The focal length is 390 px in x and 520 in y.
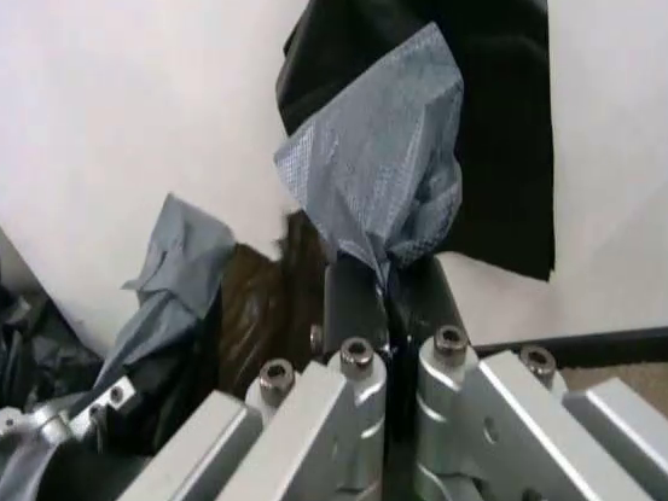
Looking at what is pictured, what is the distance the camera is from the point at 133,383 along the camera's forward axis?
0.660 feet

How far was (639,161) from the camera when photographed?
462mm

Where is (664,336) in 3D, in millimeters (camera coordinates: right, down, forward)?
(487, 95, 573)

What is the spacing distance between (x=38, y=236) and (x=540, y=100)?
817 millimetres

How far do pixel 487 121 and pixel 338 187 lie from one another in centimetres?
36.0

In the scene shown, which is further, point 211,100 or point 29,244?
point 29,244

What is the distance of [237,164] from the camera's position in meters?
0.566

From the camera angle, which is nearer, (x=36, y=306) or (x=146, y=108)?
(x=146, y=108)

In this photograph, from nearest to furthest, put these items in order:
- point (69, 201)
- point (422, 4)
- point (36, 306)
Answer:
point (422, 4)
point (69, 201)
point (36, 306)

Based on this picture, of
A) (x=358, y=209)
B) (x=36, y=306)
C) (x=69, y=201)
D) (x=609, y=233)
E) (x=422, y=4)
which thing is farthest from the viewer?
(x=36, y=306)

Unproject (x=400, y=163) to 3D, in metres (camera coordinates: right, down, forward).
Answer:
(0.018, -0.018, 0.110)

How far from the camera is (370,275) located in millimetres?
114

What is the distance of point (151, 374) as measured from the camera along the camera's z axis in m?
0.208

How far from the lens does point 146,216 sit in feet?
2.107

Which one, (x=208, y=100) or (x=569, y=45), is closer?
(x=569, y=45)

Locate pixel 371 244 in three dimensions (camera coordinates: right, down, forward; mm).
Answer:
(10, -1, 111)

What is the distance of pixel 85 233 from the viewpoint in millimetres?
685

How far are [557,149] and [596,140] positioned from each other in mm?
41

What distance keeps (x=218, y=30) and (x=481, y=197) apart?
356 mm

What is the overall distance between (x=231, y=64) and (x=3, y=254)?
803mm

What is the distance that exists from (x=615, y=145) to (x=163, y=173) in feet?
1.992

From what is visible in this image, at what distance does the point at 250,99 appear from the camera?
515 millimetres

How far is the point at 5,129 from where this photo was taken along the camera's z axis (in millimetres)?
607
